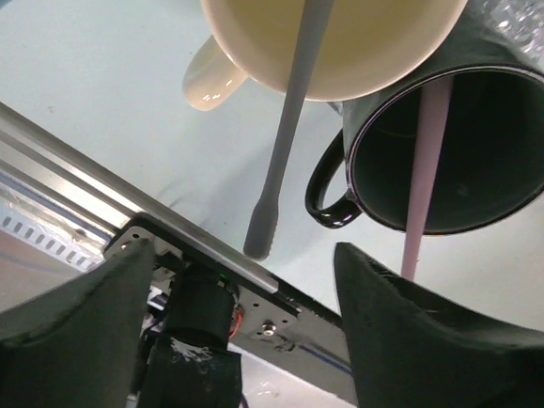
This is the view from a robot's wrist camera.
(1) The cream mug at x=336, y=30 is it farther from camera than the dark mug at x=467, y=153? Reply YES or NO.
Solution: NO.
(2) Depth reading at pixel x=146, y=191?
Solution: 0.326 meters.
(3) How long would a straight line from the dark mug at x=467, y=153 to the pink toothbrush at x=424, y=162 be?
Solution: 0.032 meters.
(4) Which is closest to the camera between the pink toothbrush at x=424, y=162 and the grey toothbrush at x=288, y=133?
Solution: The grey toothbrush.
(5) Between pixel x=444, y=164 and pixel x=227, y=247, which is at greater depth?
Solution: Pixel x=227, y=247.
